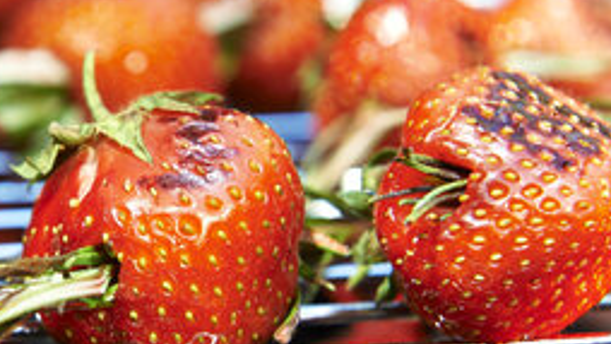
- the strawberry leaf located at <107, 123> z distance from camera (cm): 28.1
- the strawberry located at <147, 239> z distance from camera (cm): 27.3
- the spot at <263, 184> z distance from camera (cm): 27.8
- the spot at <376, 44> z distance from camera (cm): 33.4
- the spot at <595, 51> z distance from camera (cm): 35.1
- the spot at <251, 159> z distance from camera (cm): 27.9
